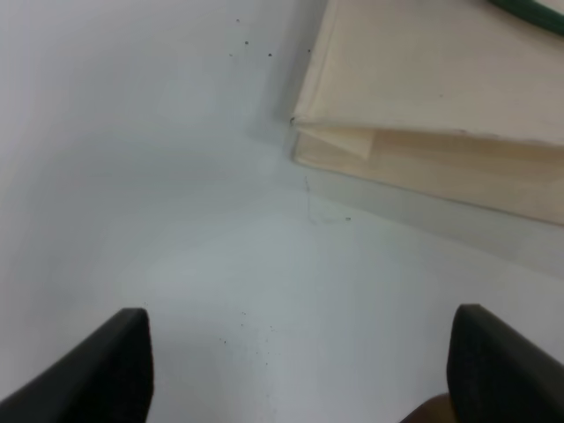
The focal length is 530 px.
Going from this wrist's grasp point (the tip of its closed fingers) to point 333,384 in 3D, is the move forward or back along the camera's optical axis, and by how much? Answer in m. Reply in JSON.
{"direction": "forward", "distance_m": 0.199}

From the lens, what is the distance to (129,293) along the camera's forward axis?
35.0 cm

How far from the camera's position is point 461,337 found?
11.6cm

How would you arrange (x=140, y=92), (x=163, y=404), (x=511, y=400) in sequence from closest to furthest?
(x=511, y=400) < (x=163, y=404) < (x=140, y=92)

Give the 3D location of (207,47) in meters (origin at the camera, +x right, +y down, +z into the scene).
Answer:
(-0.068, -0.144, 0.462)

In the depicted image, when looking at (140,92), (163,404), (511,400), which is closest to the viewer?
(511,400)

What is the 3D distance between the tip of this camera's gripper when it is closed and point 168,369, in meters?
0.225

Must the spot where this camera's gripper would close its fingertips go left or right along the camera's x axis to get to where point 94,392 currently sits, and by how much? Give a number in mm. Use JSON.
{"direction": "left", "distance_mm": 36}

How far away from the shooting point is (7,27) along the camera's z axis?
469 mm

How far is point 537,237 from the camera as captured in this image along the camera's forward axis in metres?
0.376

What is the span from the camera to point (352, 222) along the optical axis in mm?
379

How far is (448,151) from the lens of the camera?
401 millimetres

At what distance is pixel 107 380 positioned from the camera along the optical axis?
97mm

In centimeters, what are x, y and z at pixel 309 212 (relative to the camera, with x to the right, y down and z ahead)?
(1.6, -0.1, 38.2)

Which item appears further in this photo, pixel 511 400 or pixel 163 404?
pixel 163 404

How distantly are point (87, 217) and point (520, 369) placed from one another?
33.8 cm

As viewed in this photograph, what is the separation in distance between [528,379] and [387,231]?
0.288 m

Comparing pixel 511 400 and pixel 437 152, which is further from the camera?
pixel 437 152

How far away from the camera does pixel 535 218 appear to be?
0.383 metres

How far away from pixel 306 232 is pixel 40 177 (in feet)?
0.651

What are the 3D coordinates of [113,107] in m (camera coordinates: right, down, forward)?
(-0.138, -0.085, 0.427)

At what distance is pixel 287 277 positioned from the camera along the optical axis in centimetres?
35.7

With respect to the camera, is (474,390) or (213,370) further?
(213,370)

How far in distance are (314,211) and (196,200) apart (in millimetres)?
85

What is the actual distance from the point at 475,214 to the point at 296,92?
0.170m

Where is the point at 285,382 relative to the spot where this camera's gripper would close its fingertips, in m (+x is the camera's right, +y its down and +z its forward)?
(-0.004, 0.071, 0.199)

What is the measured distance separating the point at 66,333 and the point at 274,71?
258 mm
